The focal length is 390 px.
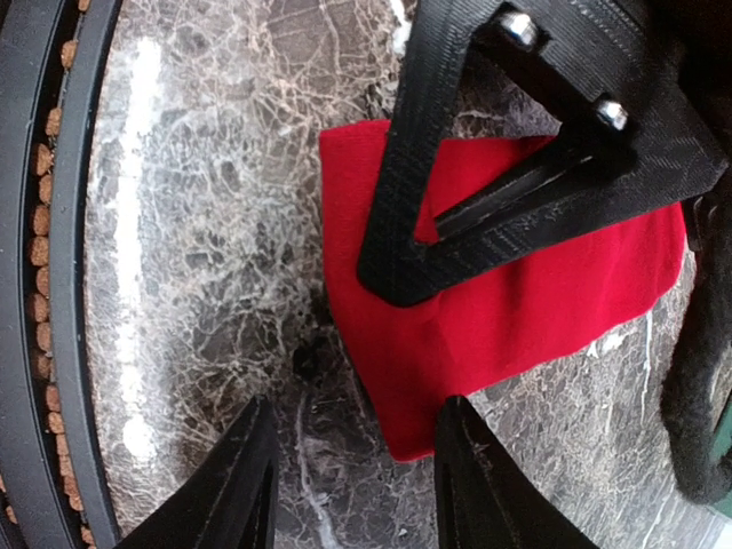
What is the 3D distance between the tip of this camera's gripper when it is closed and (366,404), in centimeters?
3.3

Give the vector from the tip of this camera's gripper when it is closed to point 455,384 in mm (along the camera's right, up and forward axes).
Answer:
(27, 0, 22)

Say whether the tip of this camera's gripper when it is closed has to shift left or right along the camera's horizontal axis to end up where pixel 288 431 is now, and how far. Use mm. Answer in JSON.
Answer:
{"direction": "left", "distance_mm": 20}

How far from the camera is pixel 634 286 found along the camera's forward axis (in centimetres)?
13.4

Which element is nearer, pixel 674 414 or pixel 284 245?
pixel 284 245

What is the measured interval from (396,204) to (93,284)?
78mm

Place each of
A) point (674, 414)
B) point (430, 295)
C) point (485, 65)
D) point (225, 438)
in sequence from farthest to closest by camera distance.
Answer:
point (674, 414) → point (485, 65) → point (430, 295) → point (225, 438)

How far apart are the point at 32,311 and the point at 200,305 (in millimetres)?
52

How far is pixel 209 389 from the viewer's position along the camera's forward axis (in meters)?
0.098

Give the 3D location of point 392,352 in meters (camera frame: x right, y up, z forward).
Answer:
(0.010, -0.019, 0.097)

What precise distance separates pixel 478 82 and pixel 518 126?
20 mm

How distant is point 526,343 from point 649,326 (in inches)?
3.72

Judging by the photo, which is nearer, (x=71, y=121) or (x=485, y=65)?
(x=71, y=121)

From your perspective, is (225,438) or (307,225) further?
(307,225)

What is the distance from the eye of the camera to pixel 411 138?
6.8 cm

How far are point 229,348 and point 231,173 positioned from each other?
0.149 ft

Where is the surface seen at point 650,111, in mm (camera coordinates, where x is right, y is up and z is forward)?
(47, 26, 47)

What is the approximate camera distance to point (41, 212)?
0.083 m

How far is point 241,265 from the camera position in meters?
0.098

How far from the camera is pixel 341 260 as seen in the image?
9.4cm

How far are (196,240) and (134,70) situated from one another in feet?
0.165

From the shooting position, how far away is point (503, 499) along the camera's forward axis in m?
0.045

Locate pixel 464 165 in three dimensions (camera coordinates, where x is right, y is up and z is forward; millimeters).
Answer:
(32, 32, 107)

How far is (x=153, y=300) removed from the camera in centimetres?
9.1

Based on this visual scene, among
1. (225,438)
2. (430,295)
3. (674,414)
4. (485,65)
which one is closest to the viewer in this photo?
(225,438)

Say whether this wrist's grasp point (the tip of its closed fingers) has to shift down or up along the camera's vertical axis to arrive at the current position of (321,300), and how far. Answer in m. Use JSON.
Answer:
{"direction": "up", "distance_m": 0.023}

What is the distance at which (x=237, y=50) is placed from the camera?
9.1 centimetres
